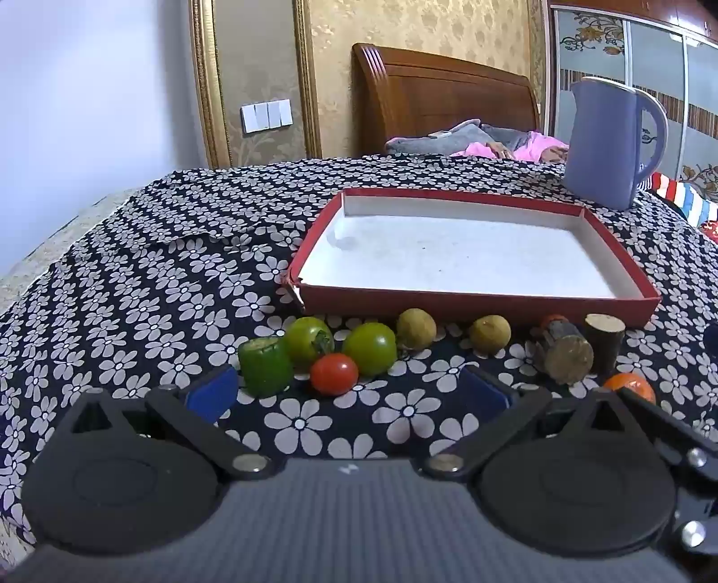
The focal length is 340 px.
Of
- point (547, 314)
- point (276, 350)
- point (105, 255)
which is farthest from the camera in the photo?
point (105, 255)

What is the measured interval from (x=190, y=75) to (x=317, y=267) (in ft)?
2.859

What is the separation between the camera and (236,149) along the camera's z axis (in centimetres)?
92.7

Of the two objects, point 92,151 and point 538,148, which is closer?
point 92,151

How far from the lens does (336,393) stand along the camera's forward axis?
18.6 cm

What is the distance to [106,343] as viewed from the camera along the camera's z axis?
0.737 ft

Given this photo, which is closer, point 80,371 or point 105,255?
point 80,371

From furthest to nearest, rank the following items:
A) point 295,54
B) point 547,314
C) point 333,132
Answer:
point 333,132 > point 295,54 > point 547,314

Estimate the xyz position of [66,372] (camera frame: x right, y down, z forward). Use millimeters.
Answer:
(-230, 70, 193)

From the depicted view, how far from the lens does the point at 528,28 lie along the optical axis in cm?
175.3

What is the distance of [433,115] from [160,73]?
111.8cm

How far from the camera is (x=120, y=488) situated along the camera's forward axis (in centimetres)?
4.3

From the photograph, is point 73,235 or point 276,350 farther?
point 73,235

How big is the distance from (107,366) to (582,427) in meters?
0.284

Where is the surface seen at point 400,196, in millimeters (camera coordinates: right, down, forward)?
(61, -105, 377)

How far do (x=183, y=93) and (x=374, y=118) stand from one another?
0.703m

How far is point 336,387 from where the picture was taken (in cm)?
18.4

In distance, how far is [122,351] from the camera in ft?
0.719

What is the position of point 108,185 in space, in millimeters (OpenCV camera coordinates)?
(-688, -290, 749)

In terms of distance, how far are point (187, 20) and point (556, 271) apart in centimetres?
106.7

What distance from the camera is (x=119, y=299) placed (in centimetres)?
29.1

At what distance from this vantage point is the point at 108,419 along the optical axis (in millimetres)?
64

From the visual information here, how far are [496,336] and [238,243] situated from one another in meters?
0.289
